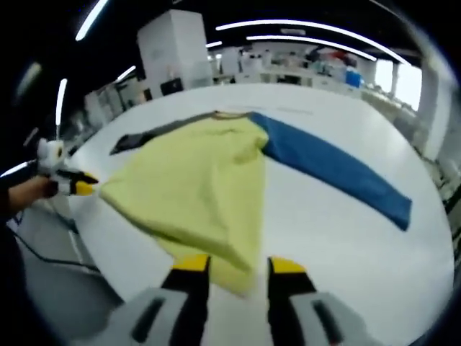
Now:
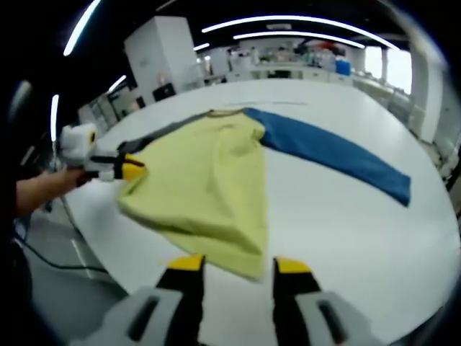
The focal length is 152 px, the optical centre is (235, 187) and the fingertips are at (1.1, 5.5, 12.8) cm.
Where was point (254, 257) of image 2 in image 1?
[243, 273]
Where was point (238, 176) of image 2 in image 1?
[236, 186]
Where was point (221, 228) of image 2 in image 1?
[212, 240]
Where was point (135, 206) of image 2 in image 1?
[128, 206]
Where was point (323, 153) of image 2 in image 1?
[325, 169]
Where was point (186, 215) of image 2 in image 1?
[177, 223]
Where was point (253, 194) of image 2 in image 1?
[249, 207]
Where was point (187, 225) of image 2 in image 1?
[178, 233]
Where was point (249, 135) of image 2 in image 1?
[252, 142]
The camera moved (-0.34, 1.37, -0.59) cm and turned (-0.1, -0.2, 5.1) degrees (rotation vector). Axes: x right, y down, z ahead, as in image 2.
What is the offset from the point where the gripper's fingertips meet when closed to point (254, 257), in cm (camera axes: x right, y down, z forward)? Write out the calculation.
Match in image 1: (243, 273)
Lens distortion: too large to triangulate
Depth by eye ≈ 13.7 cm
Right of the camera ≈ 1.9 cm
Down from the camera ≈ 6.8 cm
From the fingertips = (right, down, depth) - fingertips = (1.9, 6.8, 13.7) - (1.1, 5.5, 12.8) = (0.8, 1.3, 0.9) cm
If I closed now, would that point be between the fingertips? maybe
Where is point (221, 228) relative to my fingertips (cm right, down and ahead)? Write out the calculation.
Match in image 1: (212, 240)
Lens distortion: too large to triangulate
Depth by eye ≈ 15.7 cm
Right of the camera ≈ -1.5 cm
Down from the camera ≈ 4.4 cm
From the fingertips = (right, down, depth) - fingertips = (-1.5, 4.4, 15.7) - (1.1, 5.5, 12.8) = (-2.6, -1.1, 2.9) cm
If I closed now, would that point be between the fingertips? no
